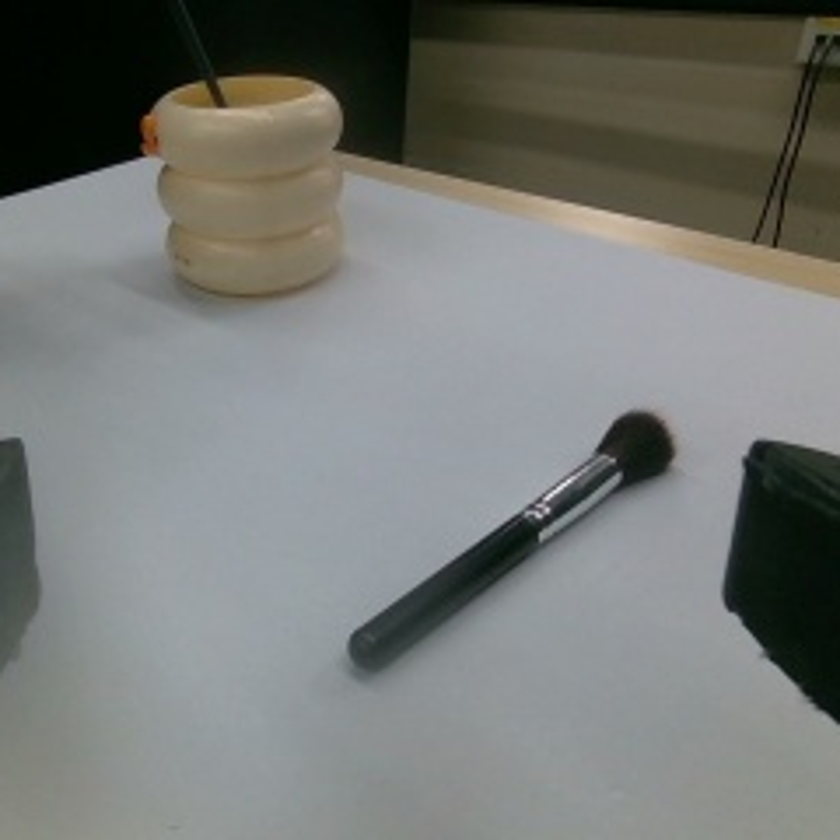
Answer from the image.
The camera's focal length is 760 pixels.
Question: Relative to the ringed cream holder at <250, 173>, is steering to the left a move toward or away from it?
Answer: toward

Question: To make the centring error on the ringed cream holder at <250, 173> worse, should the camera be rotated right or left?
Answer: right

